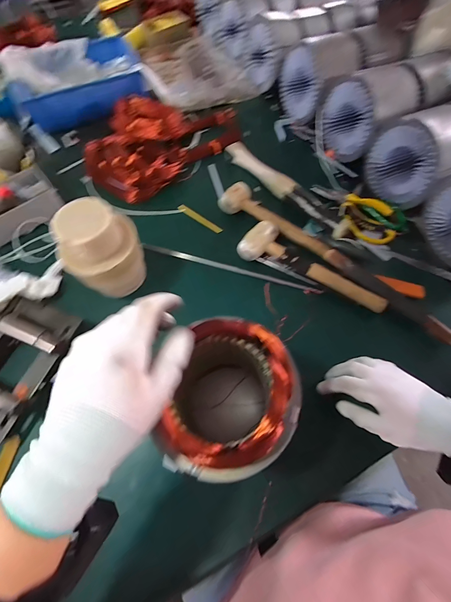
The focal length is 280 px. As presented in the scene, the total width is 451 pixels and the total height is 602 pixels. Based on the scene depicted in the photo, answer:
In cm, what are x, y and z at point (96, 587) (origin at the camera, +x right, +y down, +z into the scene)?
(-14.5, 32.1, 31.3)

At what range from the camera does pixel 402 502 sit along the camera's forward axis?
1.656ft

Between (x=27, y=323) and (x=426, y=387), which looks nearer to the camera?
(x=426, y=387)

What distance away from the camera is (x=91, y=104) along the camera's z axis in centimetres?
70.1

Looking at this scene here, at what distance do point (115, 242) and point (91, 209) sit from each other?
51 millimetres

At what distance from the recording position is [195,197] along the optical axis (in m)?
0.60

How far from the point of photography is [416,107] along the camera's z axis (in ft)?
1.87

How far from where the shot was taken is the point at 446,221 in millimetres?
485

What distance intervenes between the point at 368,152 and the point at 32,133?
0.80 meters

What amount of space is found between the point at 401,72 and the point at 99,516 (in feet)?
2.82

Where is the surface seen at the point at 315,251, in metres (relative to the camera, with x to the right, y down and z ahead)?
(0.160, -0.089, 0.500)

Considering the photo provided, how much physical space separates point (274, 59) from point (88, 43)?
0.51m

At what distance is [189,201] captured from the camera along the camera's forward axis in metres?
0.59

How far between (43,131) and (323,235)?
0.74 meters

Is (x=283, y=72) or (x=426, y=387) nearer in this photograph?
(x=426, y=387)

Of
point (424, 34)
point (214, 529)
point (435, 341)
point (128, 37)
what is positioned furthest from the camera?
point (128, 37)

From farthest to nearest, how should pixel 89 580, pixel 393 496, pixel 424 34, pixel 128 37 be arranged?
pixel 128 37 → pixel 424 34 → pixel 393 496 → pixel 89 580

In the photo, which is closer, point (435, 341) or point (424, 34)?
point (435, 341)

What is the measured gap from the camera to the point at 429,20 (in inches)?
23.85

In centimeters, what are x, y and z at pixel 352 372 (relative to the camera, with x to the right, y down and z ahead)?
(16.8, 9.4, 36.9)

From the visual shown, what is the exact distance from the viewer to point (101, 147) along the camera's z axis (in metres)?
0.62

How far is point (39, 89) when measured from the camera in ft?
2.25

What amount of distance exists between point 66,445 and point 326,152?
75.9cm
